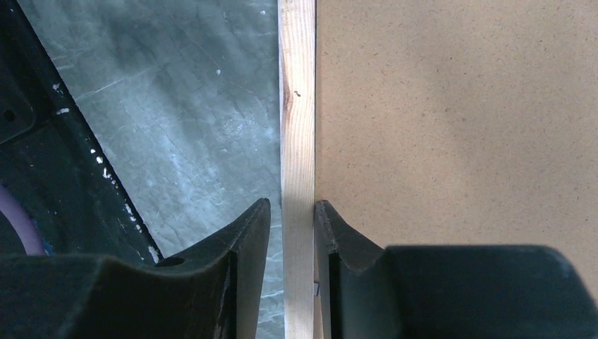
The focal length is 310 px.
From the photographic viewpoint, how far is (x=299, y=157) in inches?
5.89

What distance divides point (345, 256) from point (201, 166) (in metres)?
0.11

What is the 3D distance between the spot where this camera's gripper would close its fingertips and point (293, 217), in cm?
1.1

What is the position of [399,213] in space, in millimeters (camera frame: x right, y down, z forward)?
(48, 23, 154)

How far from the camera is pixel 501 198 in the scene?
0.479 ft

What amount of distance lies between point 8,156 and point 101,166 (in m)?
0.06

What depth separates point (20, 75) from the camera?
157 mm

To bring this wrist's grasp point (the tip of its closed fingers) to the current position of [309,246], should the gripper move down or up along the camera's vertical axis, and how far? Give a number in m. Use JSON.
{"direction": "down", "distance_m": 0.023}

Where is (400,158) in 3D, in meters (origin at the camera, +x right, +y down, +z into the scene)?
(0.046, -0.005, 0.146)

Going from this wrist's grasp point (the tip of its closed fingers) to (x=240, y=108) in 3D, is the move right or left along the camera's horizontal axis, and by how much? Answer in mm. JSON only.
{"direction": "left", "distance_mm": 27}

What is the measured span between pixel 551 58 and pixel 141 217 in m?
0.22

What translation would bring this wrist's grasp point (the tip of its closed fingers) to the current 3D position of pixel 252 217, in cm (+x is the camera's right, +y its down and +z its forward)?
(-1.4, 0.0, -3.3)

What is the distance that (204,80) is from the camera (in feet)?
0.51

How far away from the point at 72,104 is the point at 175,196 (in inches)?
2.90

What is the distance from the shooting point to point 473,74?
13.2 centimetres

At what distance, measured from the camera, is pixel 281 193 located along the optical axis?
167 mm

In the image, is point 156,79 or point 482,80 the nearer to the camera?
point 482,80

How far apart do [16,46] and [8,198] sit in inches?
3.41

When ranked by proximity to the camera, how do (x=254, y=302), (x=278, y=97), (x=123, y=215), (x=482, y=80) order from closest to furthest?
(x=254, y=302)
(x=482, y=80)
(x=278, y=97)
(x=123, y=215)

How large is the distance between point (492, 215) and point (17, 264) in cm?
17.0

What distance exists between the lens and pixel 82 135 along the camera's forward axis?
6.59 inches

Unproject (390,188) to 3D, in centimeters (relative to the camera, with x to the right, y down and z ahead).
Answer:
(4.2, 1.0, 15.1)

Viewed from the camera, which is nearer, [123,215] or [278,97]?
[278,97]

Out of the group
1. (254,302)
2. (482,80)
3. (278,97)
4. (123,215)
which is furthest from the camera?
(123,215)

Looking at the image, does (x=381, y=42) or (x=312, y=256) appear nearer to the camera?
(x=381, y=42)

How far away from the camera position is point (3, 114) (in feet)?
0.52

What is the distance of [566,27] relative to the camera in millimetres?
125
